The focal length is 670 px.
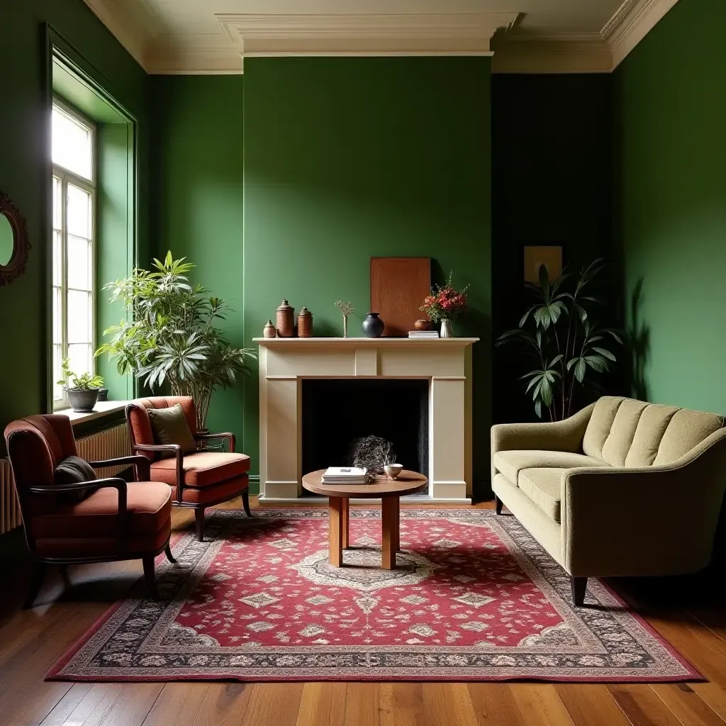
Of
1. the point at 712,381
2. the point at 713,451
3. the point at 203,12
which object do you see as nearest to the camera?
the point at 713,451

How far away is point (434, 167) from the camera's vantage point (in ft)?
18.3

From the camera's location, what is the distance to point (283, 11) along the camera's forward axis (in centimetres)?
527

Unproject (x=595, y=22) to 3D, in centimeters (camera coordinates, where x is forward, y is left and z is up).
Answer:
(543, -188, 275)

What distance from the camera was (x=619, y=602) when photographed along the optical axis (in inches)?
129

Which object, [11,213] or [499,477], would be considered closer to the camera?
[11,213]

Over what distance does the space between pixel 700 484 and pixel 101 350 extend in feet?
13.7

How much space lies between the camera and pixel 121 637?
113 inches

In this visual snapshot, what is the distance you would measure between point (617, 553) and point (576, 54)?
4.49m

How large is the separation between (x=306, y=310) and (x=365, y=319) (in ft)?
1.63

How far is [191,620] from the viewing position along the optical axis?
9.94ft

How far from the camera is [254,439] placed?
570 centimetres

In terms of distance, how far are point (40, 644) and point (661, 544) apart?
2789 mm

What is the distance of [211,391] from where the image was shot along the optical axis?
5.52 m

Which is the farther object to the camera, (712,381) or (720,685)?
(712,381)

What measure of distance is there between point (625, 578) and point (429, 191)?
3.34 metres

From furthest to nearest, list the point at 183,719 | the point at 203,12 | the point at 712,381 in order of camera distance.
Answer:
the point at 203,12, the point at 712,381, the point at 183,719

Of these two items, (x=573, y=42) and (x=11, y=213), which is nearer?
(x=11, y=213)

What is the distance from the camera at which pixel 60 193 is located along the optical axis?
16.5ft

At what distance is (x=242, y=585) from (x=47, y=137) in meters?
2.93

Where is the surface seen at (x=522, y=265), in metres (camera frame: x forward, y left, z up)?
(5.87, -1.39, 0.85)

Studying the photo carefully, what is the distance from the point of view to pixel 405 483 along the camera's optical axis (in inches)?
148

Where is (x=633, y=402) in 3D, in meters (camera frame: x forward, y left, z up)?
(4.34, -1.74, -0.25)
